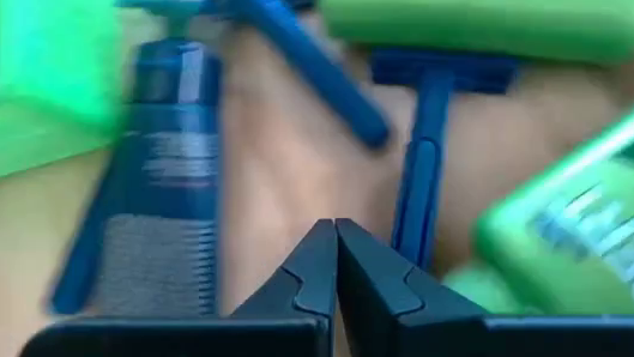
distance from the dark packet at pixel (x=157, y=189) to the spot at pixel (x=532, y=149) is roughly 0.105m
In this image, the depth of the spot at pixel (x=260, y=249) is roughly 0.118m.
The camera sees the dark packet at pixel (x=157, y=189) at a depth of 0.109m.
The camera's distance to the spot at pixel (x=633, y=170) comes out to 0.080m.
The distance from the camera to the spot at pixel (x=94, y=150) is 0.138m.
